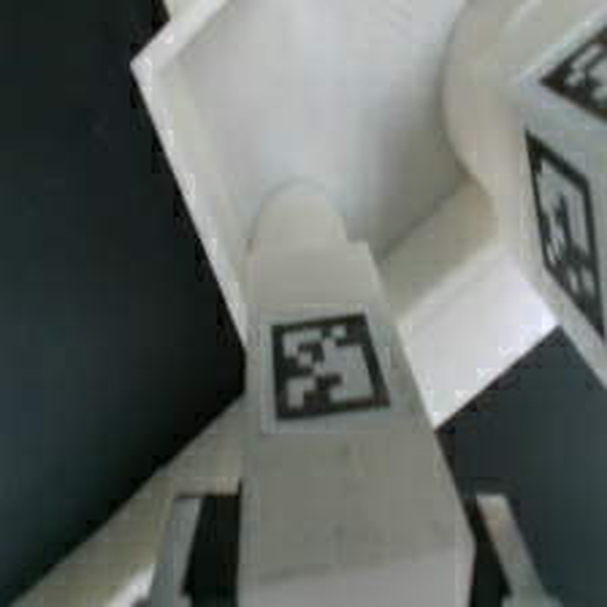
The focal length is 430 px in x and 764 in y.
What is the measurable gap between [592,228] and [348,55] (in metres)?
0.074

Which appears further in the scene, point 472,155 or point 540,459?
point 540,459

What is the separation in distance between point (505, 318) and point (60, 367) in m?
0.143

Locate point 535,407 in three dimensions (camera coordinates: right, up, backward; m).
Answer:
(0.089, -0.024, -0.168)

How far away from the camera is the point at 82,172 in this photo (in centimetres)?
13.1

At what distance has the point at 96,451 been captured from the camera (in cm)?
15.5

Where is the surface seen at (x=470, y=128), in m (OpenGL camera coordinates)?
(0.044, 0.026, -0.118)

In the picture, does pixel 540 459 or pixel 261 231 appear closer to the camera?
pixel 261 231

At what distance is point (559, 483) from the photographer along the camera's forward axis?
178 millimetres

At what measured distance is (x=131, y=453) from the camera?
0.514 ft

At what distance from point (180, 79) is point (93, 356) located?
65 millimetres

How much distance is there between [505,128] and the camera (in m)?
0.097

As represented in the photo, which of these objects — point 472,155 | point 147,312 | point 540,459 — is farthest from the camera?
point 540,459

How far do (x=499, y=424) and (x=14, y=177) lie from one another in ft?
0.574

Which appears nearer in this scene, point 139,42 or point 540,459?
point 139,42

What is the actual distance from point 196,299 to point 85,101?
47 millimetres

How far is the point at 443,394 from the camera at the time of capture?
12.8 cm

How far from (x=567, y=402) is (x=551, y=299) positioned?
88mm

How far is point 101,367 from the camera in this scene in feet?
0.484

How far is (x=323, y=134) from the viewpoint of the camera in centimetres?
13.3

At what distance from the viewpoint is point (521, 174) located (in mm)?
95

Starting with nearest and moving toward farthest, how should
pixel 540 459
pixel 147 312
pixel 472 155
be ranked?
pixel 472 155 < pixel 147 312 < pixel 540 459

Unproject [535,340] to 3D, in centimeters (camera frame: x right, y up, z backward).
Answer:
(6.6, -0.7, -12.6)
